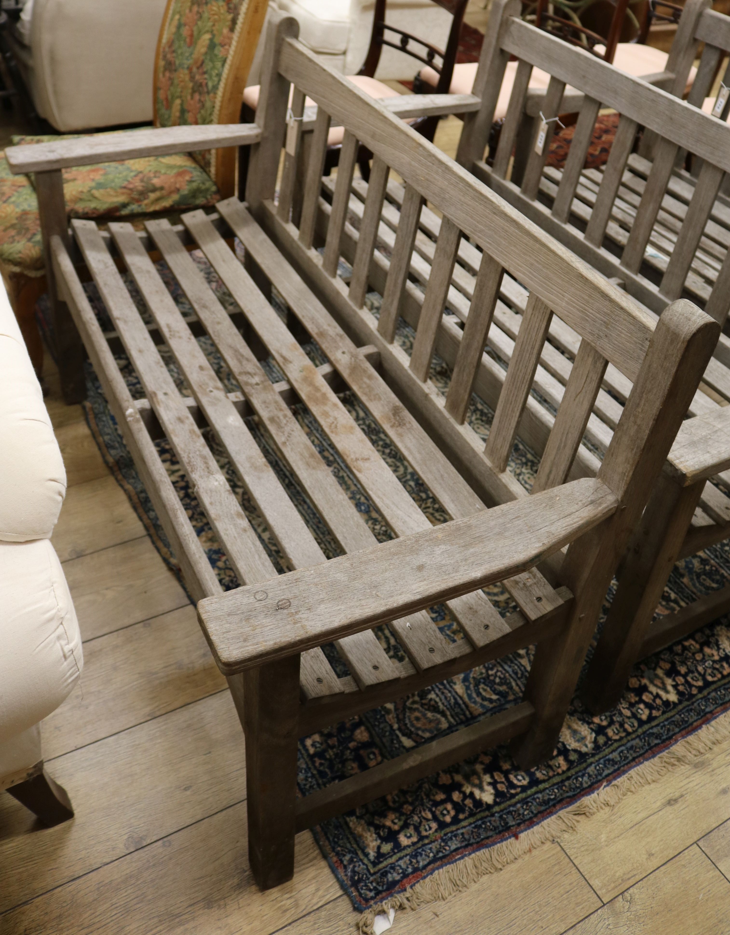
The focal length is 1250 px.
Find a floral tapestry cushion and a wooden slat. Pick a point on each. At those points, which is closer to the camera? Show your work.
Floral tapestry cushion: pixel (133, 184), depth ≈ 270.2 cm
Wooden slat: pixel (282, 436), depth ≈ 218.2 cm
Comparison: 218.2 < 270.2
Answer: wooden slat
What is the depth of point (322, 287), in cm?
247.9
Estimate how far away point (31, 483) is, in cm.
176.9
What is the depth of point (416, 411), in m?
2.240
